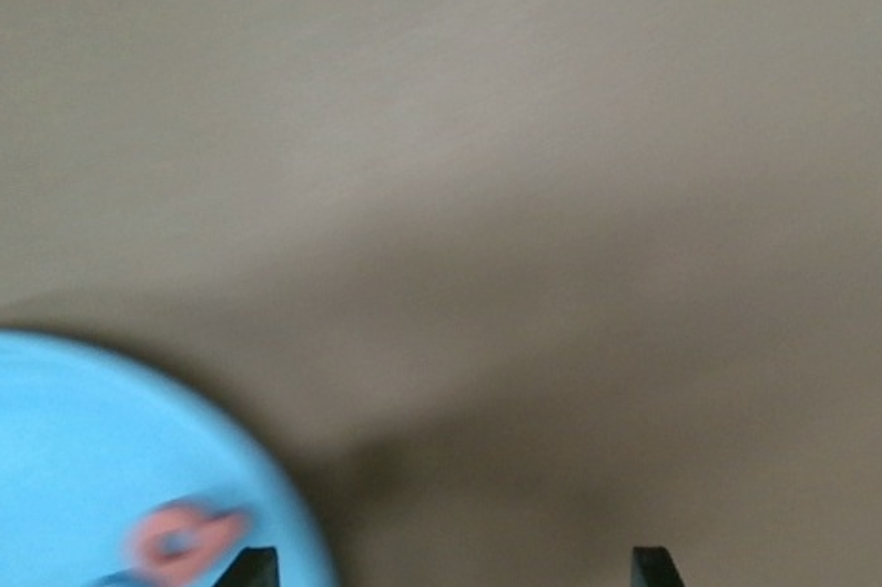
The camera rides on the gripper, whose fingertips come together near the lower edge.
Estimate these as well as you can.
I want to touch the blue plate @ 2,458. How should I move, in my own frame?
A) 5.6 inches right, then 0.3 inches up, then 2.4 inches forward B) 5.6 inches left, then 0.3 inches up, then 2.4 inches forward

B) 5.6 inches left, then 0.3 inches up, then 2.4 inches forward

